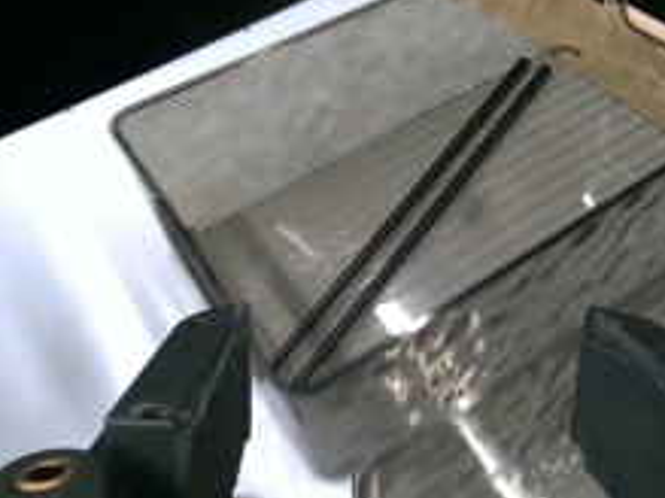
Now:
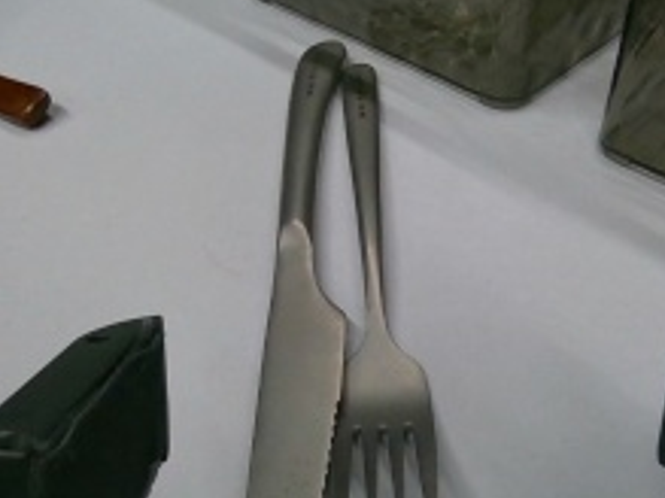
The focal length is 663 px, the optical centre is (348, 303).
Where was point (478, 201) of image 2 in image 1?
out of view
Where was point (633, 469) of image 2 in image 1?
out of view
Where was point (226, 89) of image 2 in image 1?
out of view
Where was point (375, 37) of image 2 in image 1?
out of view
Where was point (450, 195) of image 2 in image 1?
out of view
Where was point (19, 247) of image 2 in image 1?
out of view
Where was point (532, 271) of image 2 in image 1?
out of view
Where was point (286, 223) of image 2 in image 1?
out of view
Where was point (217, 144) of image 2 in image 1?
out of view
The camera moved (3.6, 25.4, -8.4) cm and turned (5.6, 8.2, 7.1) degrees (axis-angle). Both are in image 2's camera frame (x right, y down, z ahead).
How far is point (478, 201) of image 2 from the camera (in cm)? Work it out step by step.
Same point in image 1: out of view, so can't triangulate
Estimated depth ≈ 19.9 cm
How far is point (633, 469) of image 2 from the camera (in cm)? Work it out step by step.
Same point in image 1: out of view, so can't triangulate
Estimated depth ≈ 14.0 cm
